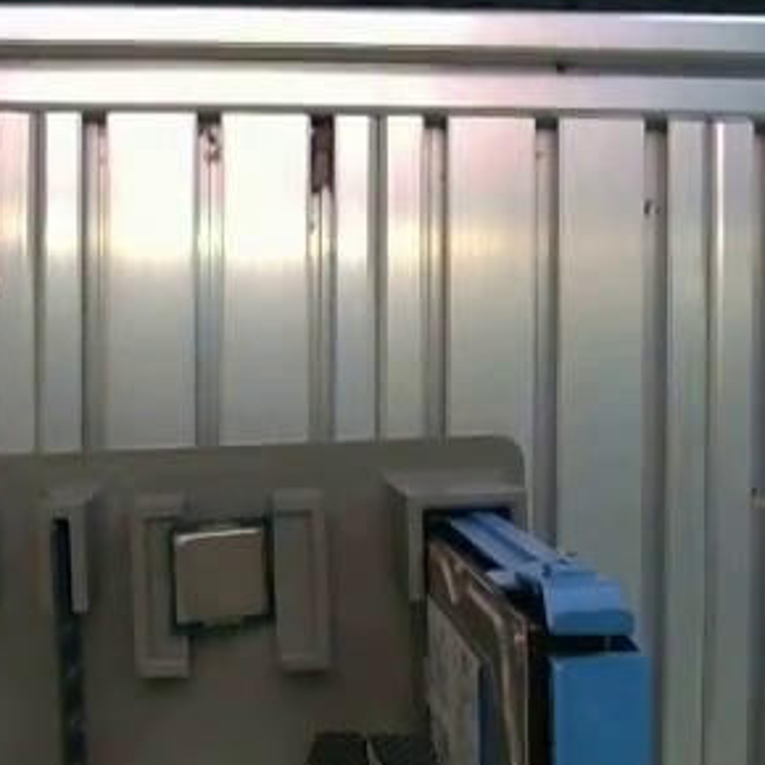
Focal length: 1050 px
Starting at the small square silver chip at <220, 576> in the picture, which horizontal direction leads away from the disk at <484, 666>, left or right? Answer: Left.
If you covered the right half of this photo with your hand, would most of the small square silver chip at <220, 576> still be visible? Answer: Yes.
